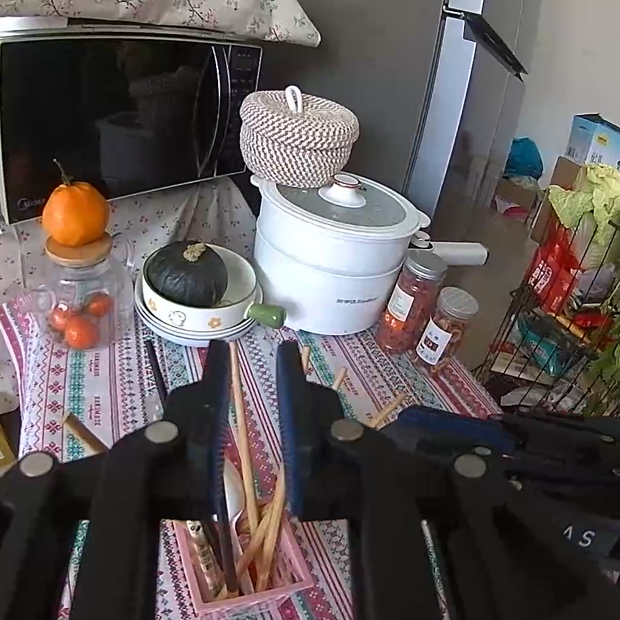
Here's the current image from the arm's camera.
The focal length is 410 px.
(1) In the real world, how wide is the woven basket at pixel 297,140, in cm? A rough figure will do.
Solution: about 15 cm
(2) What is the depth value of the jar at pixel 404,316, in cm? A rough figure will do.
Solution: about 52 cm
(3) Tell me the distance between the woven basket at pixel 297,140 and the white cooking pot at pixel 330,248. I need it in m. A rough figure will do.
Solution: about 0.14 m
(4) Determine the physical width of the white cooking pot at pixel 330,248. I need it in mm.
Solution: about 207 mm
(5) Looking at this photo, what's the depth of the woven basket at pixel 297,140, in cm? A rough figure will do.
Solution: about 49 cm
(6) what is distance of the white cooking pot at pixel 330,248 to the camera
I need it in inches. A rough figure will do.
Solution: about 19 in
